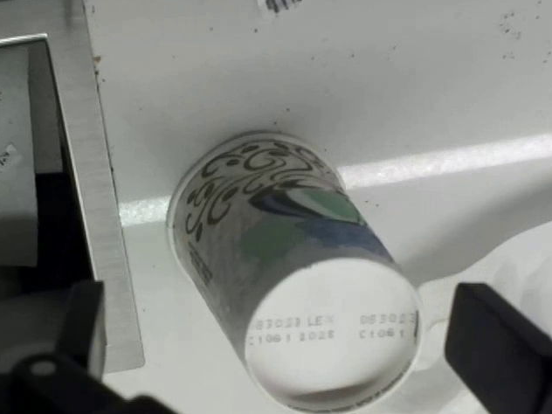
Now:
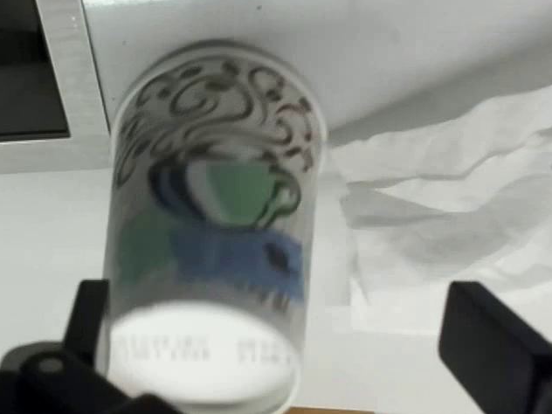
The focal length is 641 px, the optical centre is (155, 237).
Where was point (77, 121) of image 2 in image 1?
[113, 331]
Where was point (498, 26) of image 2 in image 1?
[417, 234]
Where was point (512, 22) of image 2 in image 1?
[426, 230]
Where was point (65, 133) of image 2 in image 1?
hidden
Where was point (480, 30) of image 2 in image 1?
[407, 237]
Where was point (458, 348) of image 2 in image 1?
on the gripper
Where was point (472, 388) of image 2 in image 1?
on the gripper
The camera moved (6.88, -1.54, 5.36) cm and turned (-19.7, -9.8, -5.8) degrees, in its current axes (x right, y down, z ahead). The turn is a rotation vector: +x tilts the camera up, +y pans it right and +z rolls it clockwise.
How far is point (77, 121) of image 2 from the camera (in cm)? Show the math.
Match in image 1: (113, 331)
Lens distortion: small
Without the rotation = (113, 331) rotated by (19.7, 9.8, 5.8) degrees = (226, 109)
Parallax in x = 226 - 77 = 149 px
Pixels from centre = 226 - 155 = 71 px
Depth = (focal length * move right - pixels from centre * move ahead) / parallax = (641 * 6.88 - 71 * 5.36) / 149 = (4410.08 - 380.56) / 149 = 4029.52 / 149 = 27.0 cm
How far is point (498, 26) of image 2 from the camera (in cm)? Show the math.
Match in image 1: (417, 234)
Lens distortion: small
Without the rotation = (417, 234) rotated by (19.7, 9.8, 5.8) degrees = (589, 30)
Parallax in x = 589 - 498 = 91 px
Pixels from centre = 589 - 155 = 434 px
Depth = (focal length * move right - pixels from centre * move ahead) / parallax = (641 * 6.88 - 434 * 5.36) / 91 = (4410.08 - 2326.24) / 91 = 2083.84 / 91 = 22.9 cm
